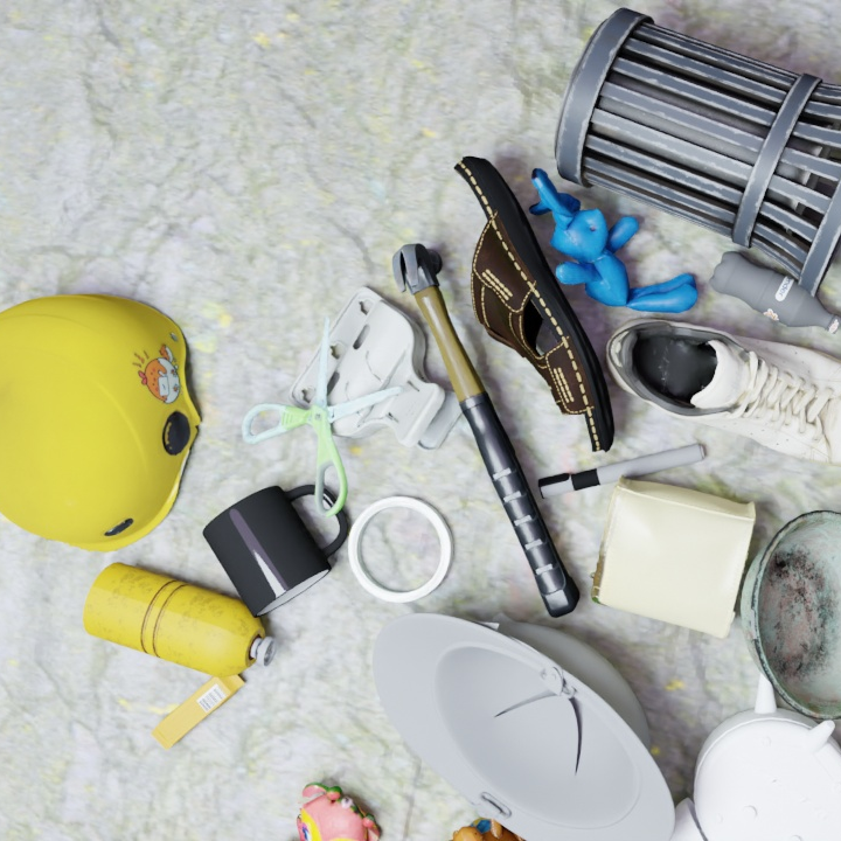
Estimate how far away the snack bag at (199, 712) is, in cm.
96.9
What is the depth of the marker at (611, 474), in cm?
90.5
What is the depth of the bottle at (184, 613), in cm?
94.6
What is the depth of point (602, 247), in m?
0.85
